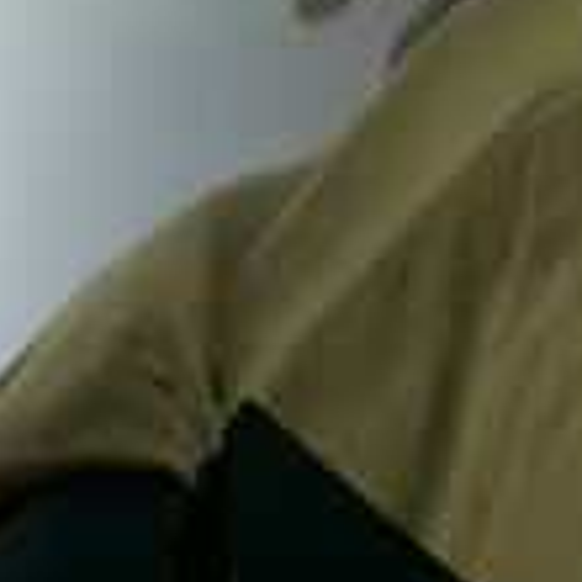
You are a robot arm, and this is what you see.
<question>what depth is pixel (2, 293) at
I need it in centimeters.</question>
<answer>~27.9 cm</answer>
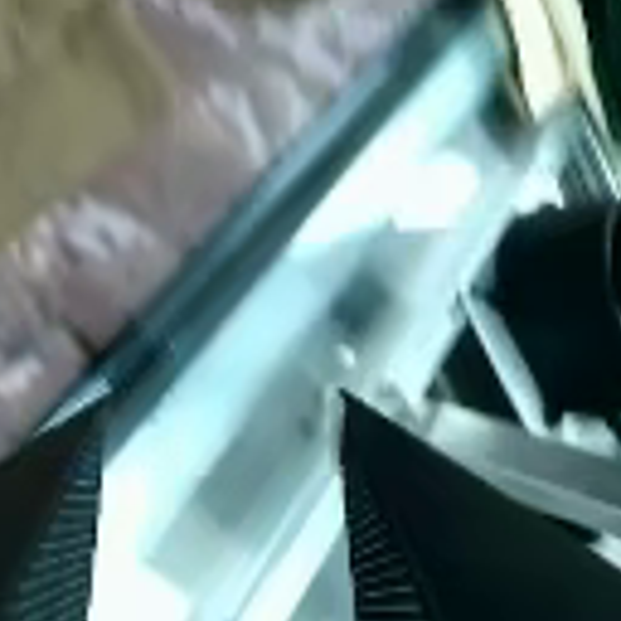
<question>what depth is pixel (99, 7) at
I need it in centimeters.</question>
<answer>~50.7 cm</answer>
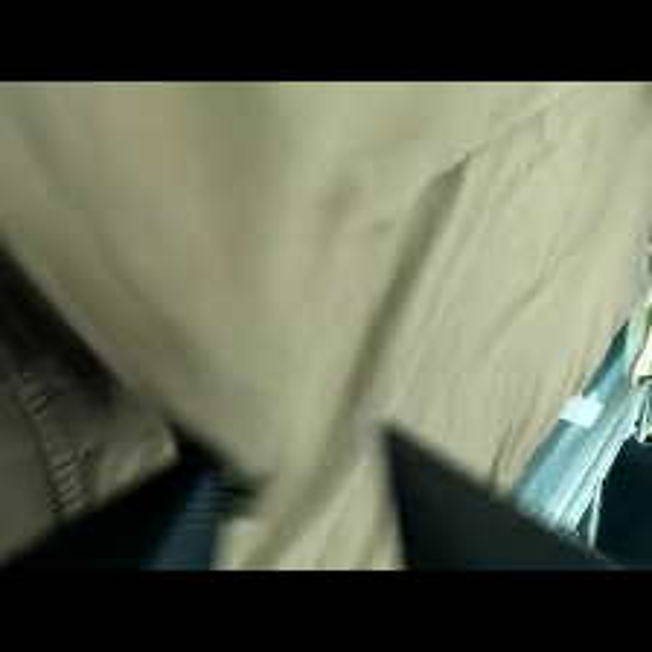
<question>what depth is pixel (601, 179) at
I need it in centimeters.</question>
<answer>~46.3 cm</answer>
